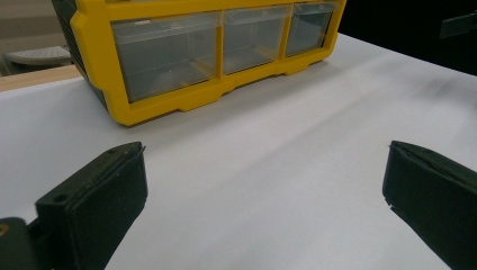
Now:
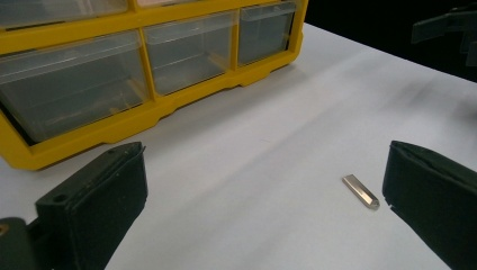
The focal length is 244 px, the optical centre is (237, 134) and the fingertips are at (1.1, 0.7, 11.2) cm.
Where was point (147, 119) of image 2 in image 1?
[213, 93]
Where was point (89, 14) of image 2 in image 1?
out of view
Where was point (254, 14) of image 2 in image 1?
[305, 9]
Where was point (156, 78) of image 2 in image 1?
[223, 57]
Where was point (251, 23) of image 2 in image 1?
[299, 18]
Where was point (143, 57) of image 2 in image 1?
[219, 36]
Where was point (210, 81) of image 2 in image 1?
[263, 67]
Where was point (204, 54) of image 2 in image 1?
[251, 46]
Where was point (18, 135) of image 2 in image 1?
[126, 92]
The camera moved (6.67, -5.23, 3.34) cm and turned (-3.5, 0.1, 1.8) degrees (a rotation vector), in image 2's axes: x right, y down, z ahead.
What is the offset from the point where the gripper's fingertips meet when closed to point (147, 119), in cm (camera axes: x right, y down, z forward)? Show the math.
In image 1: (213, 93)
Lens distortion: small
With the camera's turn undone = (213, 93) rotated by (3.5, -0.1, -1.8) degrees = (211, 78)
Shift in x = 211 - 147 = 64 px
Pixels from centre = 211 - 237 = -26 px
Depth = (focal length × move right - pixels from centre × move ahead) / shift = (244 × 6.67 - (-26) × 3.34) / 64 = (1627.48 - (-86.84)) / 64 = 1714.32 / 64 = 26.8 cm
Right of the camera = (x - centre x) × depth / focal length = (147 - 237) × 26.8 / 244 = -9.9 cm
Down from the camera = (y - centre y) × depth / focal length = (119 - 134) × 26.8 / 244 = -1.6 cm
From the fingertips = (right, down, depth) - fingertips = (-9.9, -1.6, 26.8) - (1.1, 0.7, 11.2) = (-11.0, -2.3, 15.6) cm
Between the fingers? no
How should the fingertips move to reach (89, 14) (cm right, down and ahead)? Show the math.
In image 1: out of view, so can't triangulate
Depth by eye ≈ 19.1 cm
Right of the camera ≈ -11.7 cm
Down from the camera ≈ -9.5 cm
From the fingertips = (right, down, depth) - fingertips = (-11.7, -9.5, 19.1) - (1.1, 0.7, 11.2) = (-12.8, -10.2, 7.9) cm
Between the fingers? no
